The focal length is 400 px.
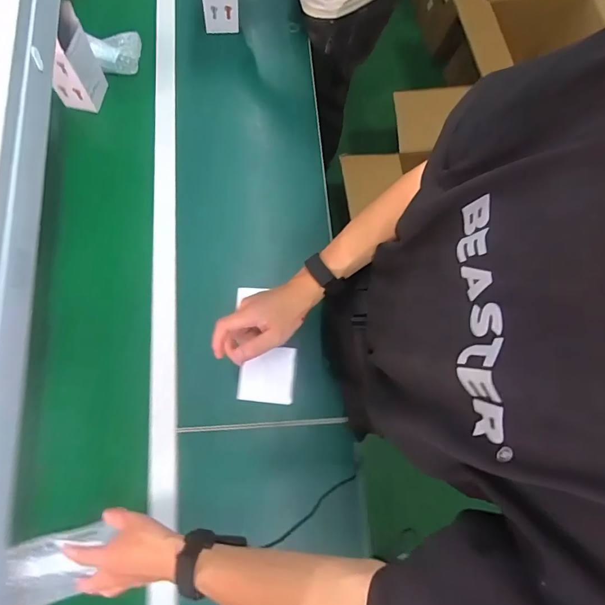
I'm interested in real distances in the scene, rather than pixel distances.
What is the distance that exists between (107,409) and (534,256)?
0.71m

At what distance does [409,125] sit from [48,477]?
132.2 centimetres

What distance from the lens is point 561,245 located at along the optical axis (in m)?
0.26

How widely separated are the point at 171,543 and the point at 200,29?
0.90m

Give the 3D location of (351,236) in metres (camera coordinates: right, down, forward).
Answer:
(0.057, -0.085, 0.499)

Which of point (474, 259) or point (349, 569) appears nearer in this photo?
point (474, 259)

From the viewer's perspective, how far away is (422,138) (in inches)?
51.59

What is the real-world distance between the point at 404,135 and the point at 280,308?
41.31 inches

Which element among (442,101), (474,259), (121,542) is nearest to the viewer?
(474,259)

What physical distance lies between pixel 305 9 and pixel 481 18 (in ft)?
3.45

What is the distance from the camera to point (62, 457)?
2.171ft

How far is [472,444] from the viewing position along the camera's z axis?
0.32 meters

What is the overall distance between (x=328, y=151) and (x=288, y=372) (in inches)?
40.24

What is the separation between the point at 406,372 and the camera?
1.316 ft

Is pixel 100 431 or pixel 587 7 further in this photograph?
pixel 587 7

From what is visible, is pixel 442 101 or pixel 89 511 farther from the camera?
pixel 442 101

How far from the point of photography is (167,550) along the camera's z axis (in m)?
0.45

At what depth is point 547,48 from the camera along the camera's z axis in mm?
1603

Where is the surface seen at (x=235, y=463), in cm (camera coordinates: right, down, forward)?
(-12.8, 28.1, 73.7)

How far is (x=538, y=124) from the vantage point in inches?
11.38

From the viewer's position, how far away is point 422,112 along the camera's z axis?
49.51 inches

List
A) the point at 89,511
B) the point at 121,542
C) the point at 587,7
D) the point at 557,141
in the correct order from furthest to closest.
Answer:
the point at 587,7
the point at 89,511
the point at 121,542
the point at 557,141

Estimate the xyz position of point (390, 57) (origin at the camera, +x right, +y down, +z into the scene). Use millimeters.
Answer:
(367, -1064, 1648)
